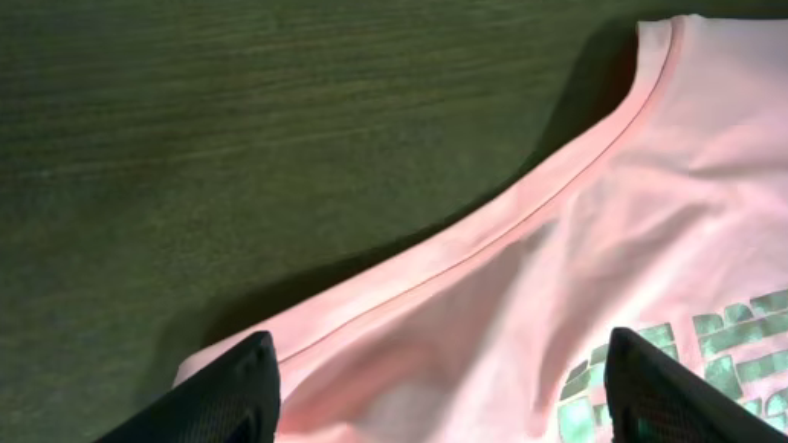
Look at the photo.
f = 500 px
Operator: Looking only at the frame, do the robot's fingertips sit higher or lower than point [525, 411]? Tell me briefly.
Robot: In the frame, the robot's fingertips appear higher than point [525, 411].
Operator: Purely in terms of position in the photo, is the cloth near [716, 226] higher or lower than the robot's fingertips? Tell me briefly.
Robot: In the photo, the cloth near [716, 226] appears higher than the robot's fingertips.
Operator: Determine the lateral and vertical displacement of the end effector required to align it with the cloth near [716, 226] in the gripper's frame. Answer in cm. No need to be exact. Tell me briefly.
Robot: Shift 14 cm to the right and 6 cm down.
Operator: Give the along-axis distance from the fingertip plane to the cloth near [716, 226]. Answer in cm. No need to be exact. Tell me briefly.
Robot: 14 cm.
